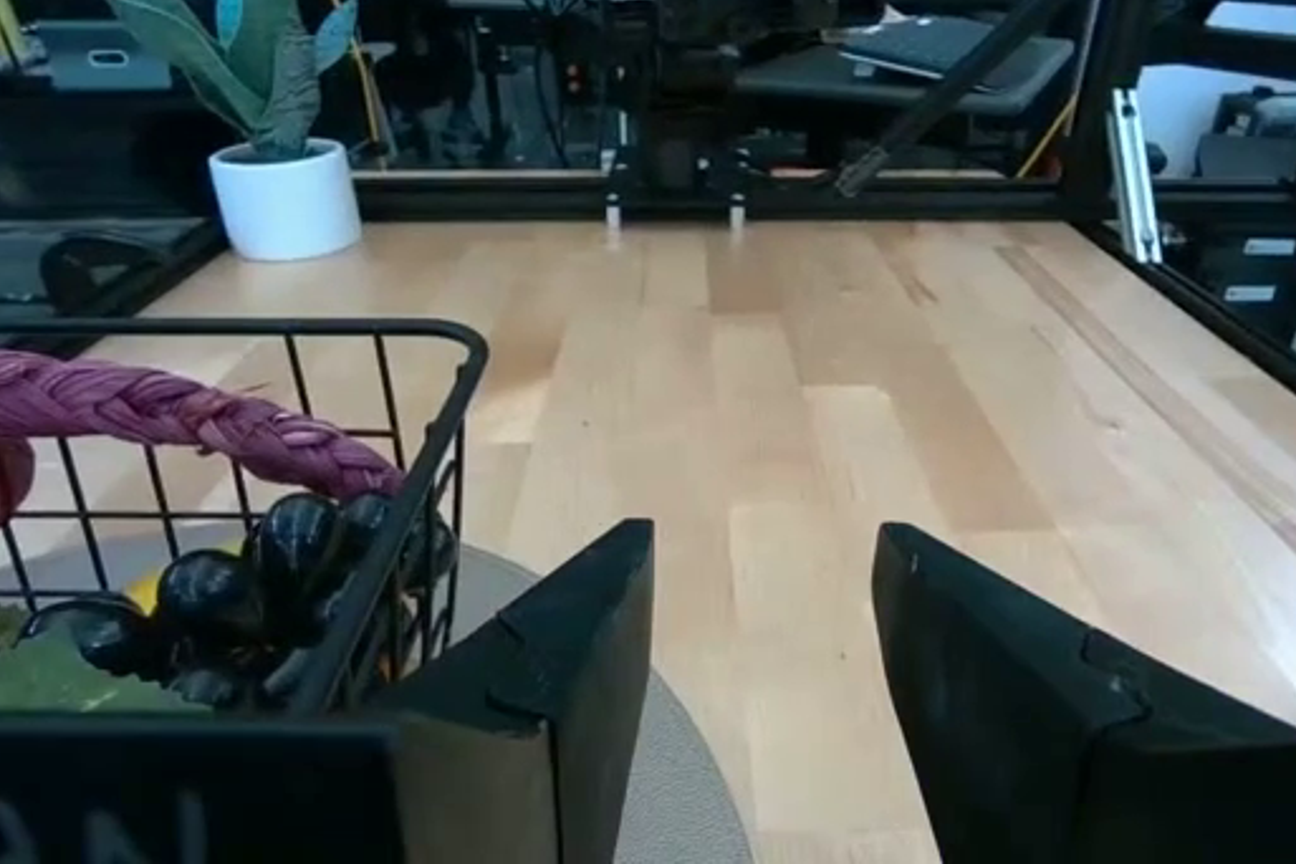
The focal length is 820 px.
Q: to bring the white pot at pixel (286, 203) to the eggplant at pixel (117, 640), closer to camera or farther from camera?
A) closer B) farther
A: A)
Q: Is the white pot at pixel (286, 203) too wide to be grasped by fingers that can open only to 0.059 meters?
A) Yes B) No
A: A)
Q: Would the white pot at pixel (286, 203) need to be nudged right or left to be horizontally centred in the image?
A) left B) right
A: B)
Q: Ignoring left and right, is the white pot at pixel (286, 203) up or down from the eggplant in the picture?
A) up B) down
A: A)
